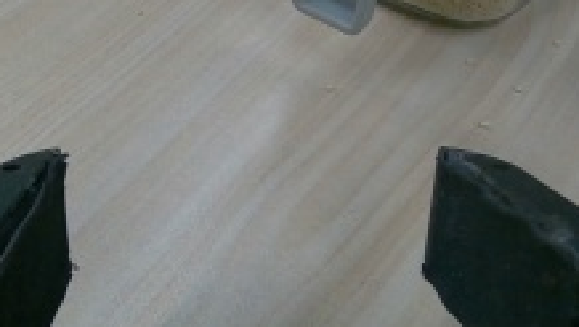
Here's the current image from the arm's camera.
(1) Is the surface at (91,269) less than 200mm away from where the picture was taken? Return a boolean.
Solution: true
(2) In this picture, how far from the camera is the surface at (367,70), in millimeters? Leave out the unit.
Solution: 179
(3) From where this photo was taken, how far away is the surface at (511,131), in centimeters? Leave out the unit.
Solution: 17.0
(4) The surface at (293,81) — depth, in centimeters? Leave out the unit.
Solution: 17.6
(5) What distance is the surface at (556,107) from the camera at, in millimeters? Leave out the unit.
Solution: 175
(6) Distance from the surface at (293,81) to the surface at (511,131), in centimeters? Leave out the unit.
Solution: 6.2
